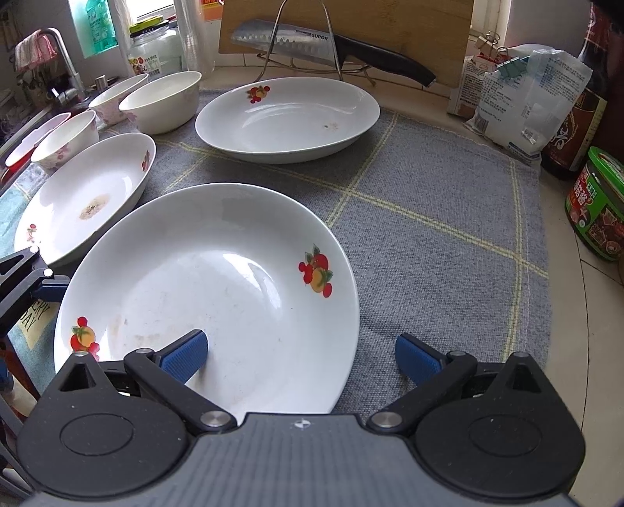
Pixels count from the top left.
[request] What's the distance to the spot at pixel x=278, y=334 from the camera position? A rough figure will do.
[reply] Around 15 cm.
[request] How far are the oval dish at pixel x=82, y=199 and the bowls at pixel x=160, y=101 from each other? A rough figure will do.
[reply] ~13 cm
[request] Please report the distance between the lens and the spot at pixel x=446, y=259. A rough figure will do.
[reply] Its depth is about 18 cm.
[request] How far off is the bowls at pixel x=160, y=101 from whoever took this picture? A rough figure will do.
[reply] The camera is 25 cm from the bowls at pixel x=160, y=101.
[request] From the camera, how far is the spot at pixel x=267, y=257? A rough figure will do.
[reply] I'd say 18 cm.
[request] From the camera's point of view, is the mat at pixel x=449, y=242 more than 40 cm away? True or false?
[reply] False
